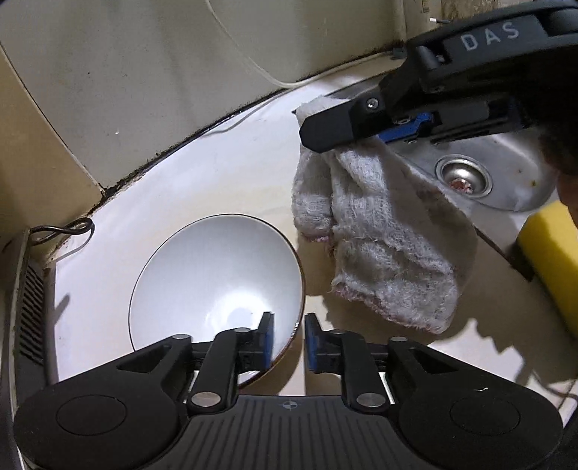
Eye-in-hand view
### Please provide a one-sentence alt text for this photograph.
A grey cloth hangs from a black tool above a pale countertop, next to a round white object with a brown edge.

### The cream countertop at pixel (225,169) is how far from the camera (metres)?
0.336 meters

### Which one is more distant from the lens: pixel (255,359) or pixel (276,164)?
pixel (276,164)

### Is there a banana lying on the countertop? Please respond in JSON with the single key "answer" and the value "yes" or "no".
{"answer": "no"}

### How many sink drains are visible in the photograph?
There is one sink drain visible.

### Quick sanity check: pixel (410,371) more than 0.1 meters out from the camera?
nope

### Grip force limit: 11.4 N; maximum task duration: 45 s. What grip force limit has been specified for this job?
The specified grip force limit is 11.4 N.

